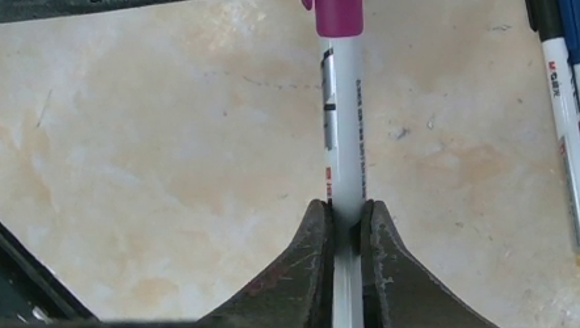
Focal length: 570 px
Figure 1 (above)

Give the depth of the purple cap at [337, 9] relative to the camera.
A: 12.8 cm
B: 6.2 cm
A
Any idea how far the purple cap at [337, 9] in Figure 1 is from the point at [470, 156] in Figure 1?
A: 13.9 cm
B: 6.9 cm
A
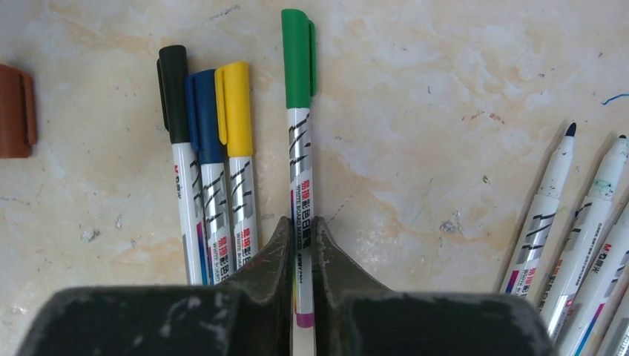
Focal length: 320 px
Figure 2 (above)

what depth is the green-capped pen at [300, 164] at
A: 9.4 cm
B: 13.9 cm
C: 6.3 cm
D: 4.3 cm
B
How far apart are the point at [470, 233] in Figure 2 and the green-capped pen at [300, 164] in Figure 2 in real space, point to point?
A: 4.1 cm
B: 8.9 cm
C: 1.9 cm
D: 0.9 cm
B
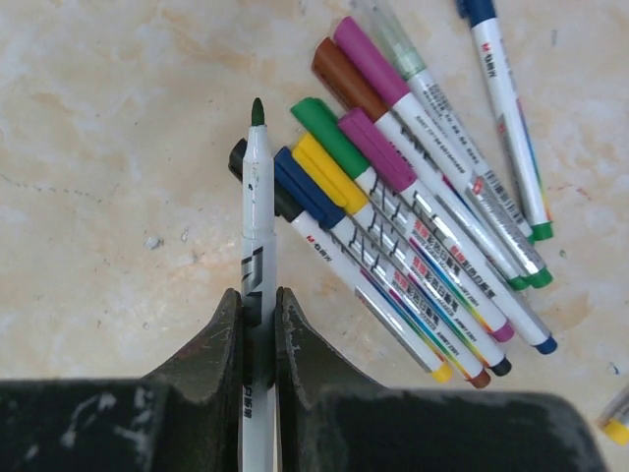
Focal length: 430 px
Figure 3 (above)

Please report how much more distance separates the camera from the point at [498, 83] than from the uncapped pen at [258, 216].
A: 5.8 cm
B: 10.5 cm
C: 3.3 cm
A
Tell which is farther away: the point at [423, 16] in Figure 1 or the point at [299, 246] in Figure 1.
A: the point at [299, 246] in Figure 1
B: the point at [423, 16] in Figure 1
B
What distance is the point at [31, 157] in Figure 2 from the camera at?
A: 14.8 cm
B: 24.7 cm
A
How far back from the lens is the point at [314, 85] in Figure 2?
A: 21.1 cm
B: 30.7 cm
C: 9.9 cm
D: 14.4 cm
D
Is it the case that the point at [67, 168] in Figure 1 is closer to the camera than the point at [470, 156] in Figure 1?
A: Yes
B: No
B
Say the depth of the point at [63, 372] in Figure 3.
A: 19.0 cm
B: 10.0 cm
A
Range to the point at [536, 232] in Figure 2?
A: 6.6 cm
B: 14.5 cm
B
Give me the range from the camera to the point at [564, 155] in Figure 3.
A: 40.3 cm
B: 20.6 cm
B
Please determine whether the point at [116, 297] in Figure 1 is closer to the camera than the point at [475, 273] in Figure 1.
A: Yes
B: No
B
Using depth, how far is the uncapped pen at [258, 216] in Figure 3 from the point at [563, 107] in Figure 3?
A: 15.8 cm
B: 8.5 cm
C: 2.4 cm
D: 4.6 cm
A
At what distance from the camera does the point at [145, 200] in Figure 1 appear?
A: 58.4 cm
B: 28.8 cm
B
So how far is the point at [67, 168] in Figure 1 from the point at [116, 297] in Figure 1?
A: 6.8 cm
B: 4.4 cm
A
